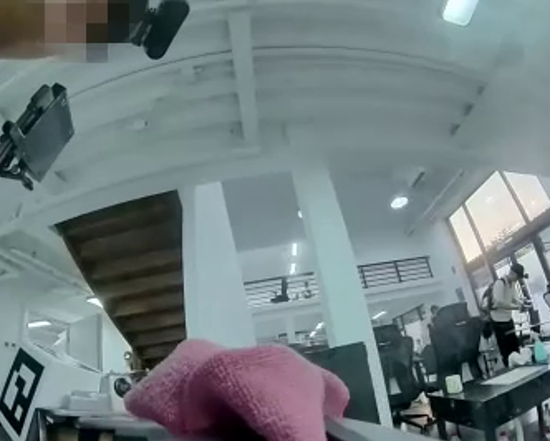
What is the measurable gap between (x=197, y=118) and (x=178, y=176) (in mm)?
463

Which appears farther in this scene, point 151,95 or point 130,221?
point 130,221

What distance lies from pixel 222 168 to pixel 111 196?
3.146 ft

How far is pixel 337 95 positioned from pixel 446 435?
2.46 metres

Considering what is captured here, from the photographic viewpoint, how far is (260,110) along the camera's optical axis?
194.2cm

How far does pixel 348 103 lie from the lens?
195.8 centimetres

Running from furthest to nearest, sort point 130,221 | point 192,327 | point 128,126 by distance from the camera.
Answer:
point 130,221
point 128,126
point 192,327

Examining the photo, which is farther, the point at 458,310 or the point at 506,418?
the point at 458,310

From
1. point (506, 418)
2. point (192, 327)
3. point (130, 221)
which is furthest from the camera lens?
point (130, 221)

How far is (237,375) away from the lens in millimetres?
73

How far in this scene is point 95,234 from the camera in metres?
2.35

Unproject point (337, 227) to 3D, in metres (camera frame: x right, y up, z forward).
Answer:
(0.384, -0.037, 1.552)

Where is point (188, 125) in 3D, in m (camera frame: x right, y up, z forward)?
(-0.658, 0.749, 1.942)

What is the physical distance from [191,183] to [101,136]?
802 millimetres

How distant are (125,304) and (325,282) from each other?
2571 millimetres

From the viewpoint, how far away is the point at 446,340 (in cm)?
162.9

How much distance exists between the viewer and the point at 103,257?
2.48 meters

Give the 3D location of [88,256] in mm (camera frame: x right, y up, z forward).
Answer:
(-2025, -269, 2410)

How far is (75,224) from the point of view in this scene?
221.1cm

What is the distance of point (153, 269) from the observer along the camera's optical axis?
258.6cm

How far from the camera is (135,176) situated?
1888 millimetres

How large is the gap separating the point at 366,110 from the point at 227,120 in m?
1.10

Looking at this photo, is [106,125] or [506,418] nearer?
[506,418]
